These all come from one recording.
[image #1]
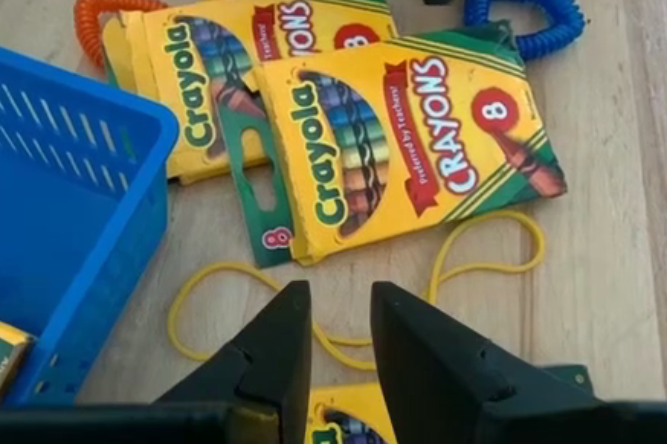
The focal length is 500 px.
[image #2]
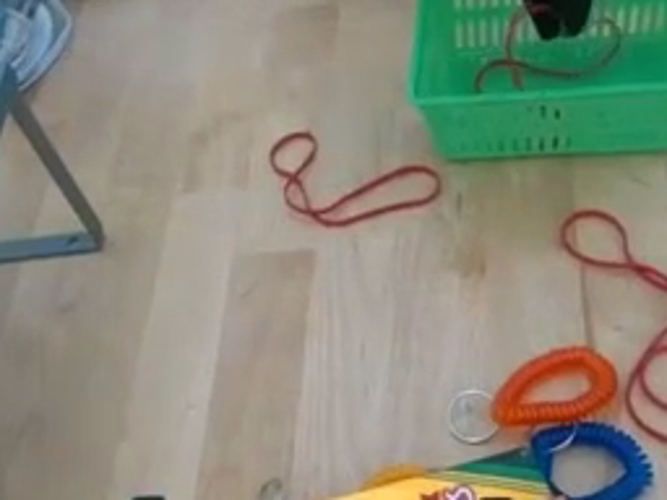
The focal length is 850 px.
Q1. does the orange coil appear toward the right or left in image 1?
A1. left

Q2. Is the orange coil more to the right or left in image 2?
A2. right

